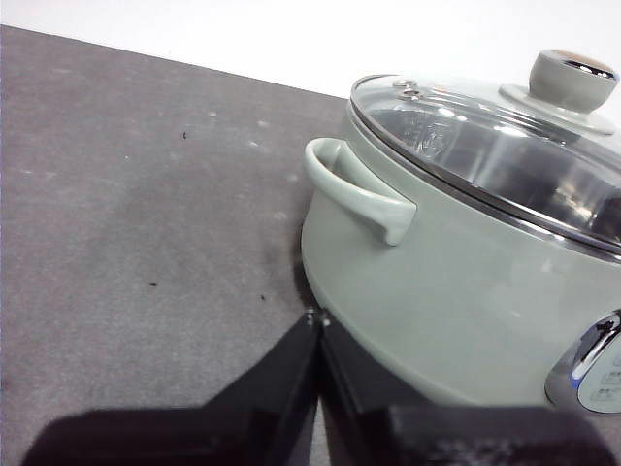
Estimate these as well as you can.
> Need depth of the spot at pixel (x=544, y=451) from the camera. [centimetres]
Looks like 5.2 centimetres.
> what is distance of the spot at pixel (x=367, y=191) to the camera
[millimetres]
212 millimetres.
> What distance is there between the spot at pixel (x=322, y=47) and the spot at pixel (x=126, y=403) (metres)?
The distance is about 0.679 metres.
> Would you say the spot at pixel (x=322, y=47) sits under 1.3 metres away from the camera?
yes
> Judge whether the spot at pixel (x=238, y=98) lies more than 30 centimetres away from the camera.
yes
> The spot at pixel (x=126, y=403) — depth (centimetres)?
Maybe 22.3 centimetres.
